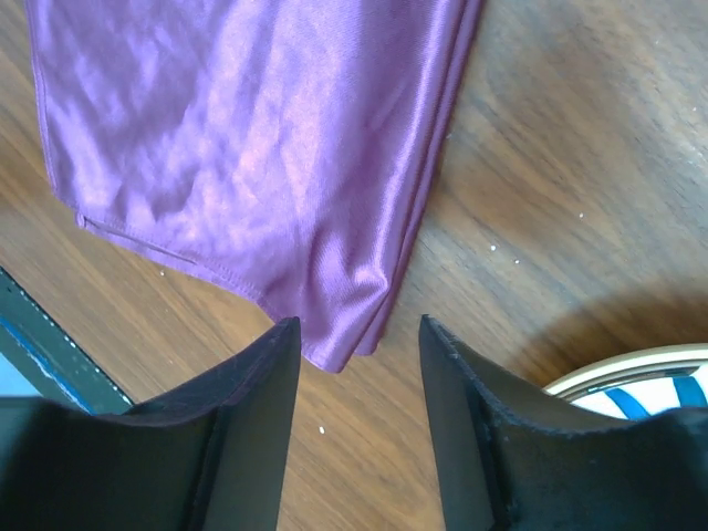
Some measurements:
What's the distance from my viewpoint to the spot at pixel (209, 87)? ~22 centimetres
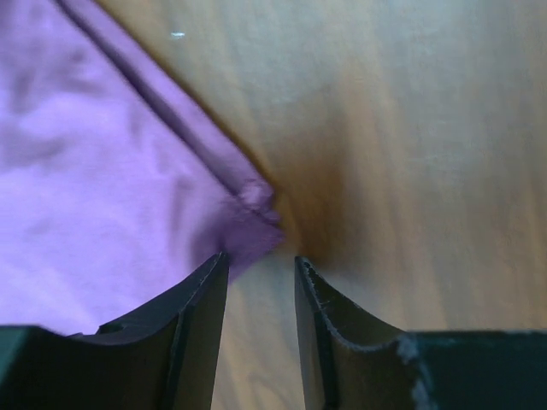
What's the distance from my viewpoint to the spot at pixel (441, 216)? ~13 centimetres
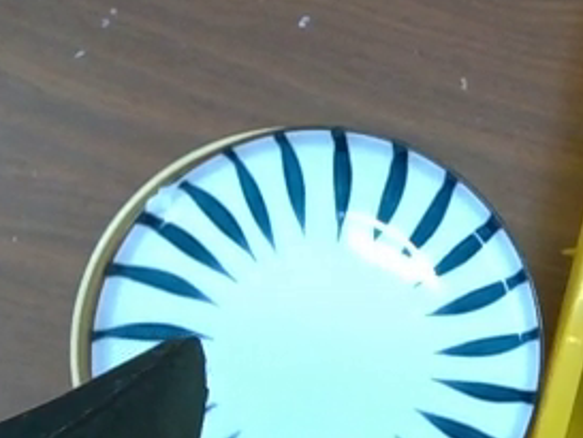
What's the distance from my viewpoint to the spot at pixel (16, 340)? ~42 centimetres
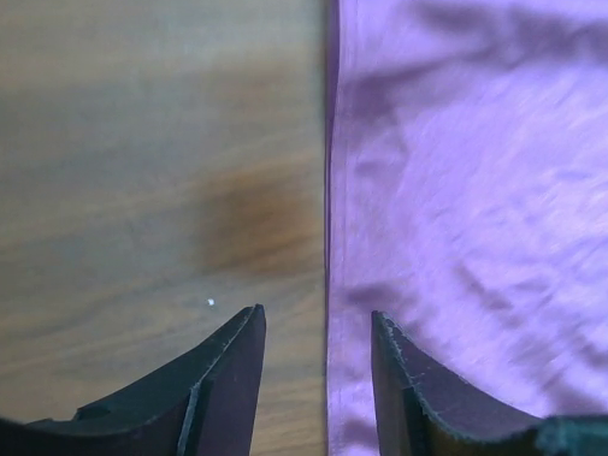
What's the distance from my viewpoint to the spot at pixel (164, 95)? ~18 centimetres
